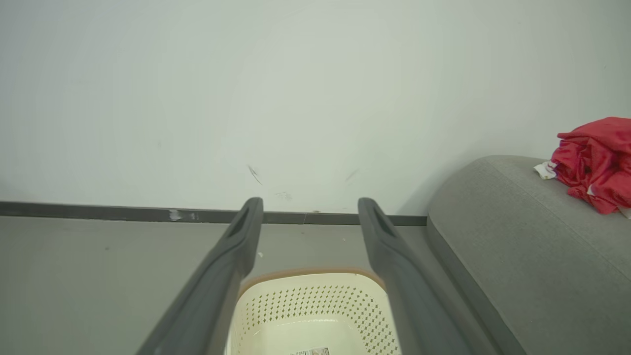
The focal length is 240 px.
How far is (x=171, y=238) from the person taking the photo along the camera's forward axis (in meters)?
0.596

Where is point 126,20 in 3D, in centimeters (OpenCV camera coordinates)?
(-30.2, -24.4, 37.6)

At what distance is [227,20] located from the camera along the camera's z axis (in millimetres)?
402

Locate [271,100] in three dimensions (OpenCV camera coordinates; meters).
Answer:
(-0.087, -0.145, 0.496)

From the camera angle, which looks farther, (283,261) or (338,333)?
(283,261)

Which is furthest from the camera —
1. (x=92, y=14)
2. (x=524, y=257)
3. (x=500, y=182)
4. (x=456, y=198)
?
(x=456, y=198)

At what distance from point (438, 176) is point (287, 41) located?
0.546m

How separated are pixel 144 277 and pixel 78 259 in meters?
0.153

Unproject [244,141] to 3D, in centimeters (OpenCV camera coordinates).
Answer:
(-15.5, -6.7, 54.2)

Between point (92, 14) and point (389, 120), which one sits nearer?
point (92, 14)

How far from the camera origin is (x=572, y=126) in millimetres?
662

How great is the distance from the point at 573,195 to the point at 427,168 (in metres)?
0.301

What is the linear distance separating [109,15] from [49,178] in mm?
397

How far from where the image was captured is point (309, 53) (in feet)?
1.485

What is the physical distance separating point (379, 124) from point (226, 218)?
465 mm

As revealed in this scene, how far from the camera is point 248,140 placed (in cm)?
54.2

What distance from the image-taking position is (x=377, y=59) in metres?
0.478

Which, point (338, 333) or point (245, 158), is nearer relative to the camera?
point (338, 333)

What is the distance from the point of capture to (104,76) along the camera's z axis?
41.9 centimetres

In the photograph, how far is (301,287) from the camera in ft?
1.448

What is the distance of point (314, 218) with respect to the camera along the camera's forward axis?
0.723 m

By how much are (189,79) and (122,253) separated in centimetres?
42.0

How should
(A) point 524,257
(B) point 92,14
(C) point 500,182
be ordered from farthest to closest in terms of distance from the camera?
(C) point 500,182
(A) point 524,257
(B) point 92,14
